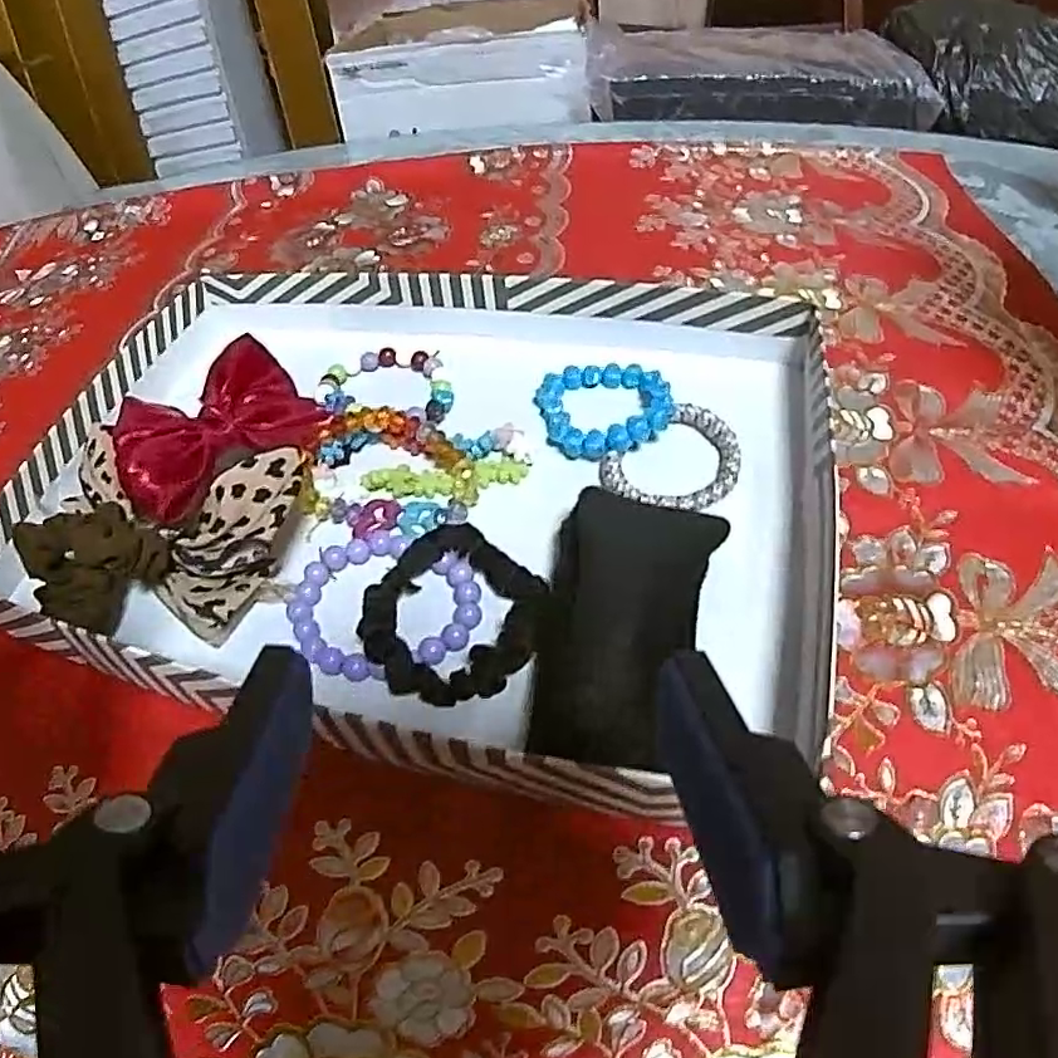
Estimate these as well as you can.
Measured horizontally, which is nearer the left border of the photo: the shiny red fabric bow or the black scrunchie at (494, 664)?
Answer: the shiny red fabric bow
Trimming one side off the image so that the shiny red fabric bow stays in, which side goes, the left or right?
Answer: right
With a horizontal ruler's zero at the left edge of the photo, which has the larger reading, the brown scrunchie at (82, 562) or the black scrunchie at (494, 664)?
Answer: the black scrunchie
